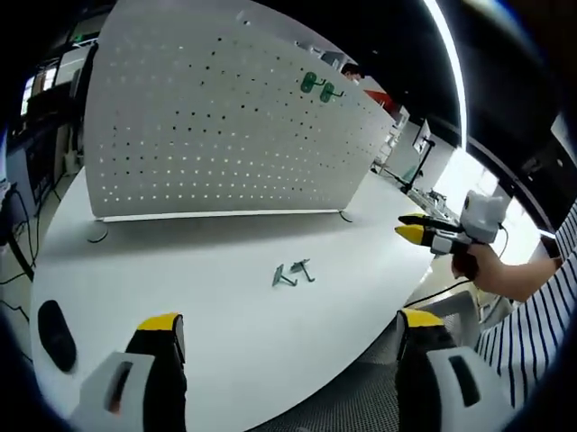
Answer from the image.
Prompt: what's the gap in depth from the spot at (246, 375) to the spot at (387, 192)
Response: 1.174 meters

Prompt: what's the gap in depth from the spot at (182, 288) to the spot at (420, 152)
Response: 1.550 meters

Prompt: what's the gap in depth from the spot at (292, 168) to the spot at (388, 199)
Response: 0.745 meters

Prompt: camera to the spot at (282, 193) distance pls
Response: 0.452 meters

Prompt: How far apart are the spot at (292, 168) and the spot at (182, 288) in real space, point to point?
Response: 0.325 meters

Prompt: Could you tell me how far apart the spot at (282, 193) and the spot at (388, 199) really are?
Response: 0.986 meters

